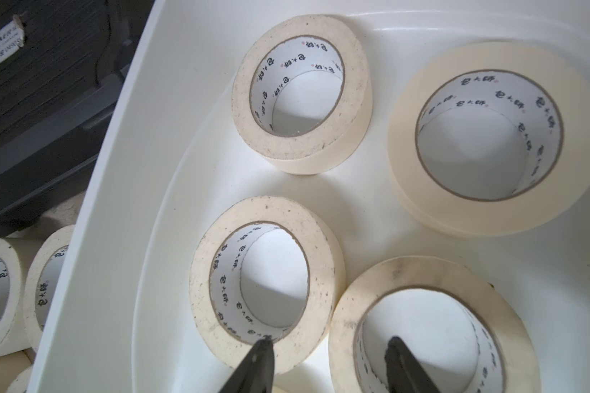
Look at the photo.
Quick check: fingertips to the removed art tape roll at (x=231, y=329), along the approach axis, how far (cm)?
About 6.0 centimeters, forward only.
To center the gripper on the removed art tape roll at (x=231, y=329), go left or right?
Hmm, left.
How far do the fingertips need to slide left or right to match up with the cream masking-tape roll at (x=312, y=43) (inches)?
Estimate: 0.5 inches to the left.
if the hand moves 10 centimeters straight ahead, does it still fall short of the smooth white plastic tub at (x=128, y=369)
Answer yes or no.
no
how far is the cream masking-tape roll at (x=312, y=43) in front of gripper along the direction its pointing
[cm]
17.4 centimeters ahead.
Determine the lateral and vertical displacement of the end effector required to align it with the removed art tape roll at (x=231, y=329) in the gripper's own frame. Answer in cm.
The alignment correction needed for the removed art tape roll at (x=231, y=329) in the gripper's own frame is 7.1 centimeters to the left and 6.1 centimeters down.
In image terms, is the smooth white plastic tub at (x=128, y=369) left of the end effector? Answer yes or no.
yes
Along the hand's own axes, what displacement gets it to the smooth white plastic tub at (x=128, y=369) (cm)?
The gripper should go 15.5 centimeters to the left, 9.7 centimeters down and 5.4 centimeters forward.
